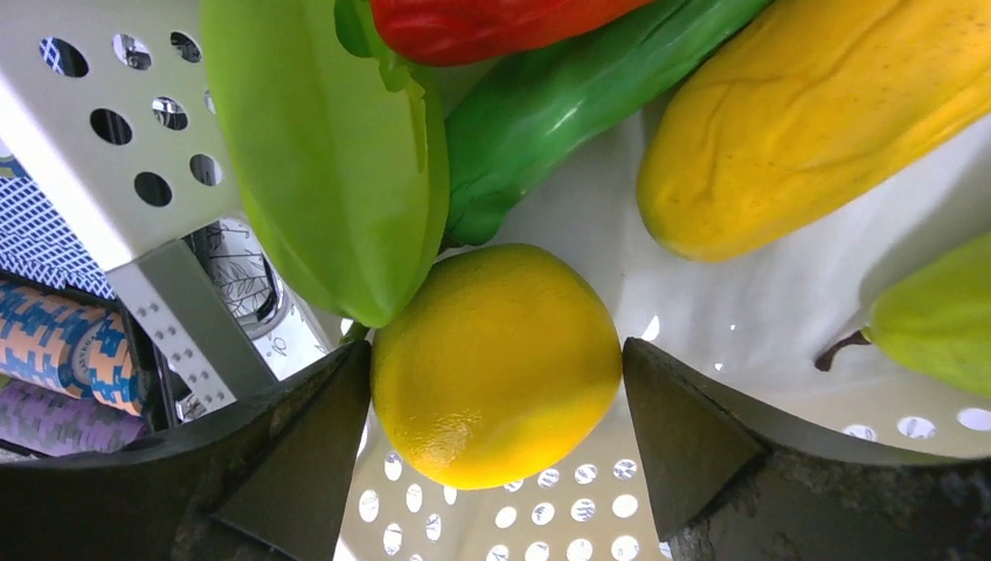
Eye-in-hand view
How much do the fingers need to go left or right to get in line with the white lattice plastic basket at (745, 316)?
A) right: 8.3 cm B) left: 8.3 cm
A)
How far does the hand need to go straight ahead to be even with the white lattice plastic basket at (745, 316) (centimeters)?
2.0 cm
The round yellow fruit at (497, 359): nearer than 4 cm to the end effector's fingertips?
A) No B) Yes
B)
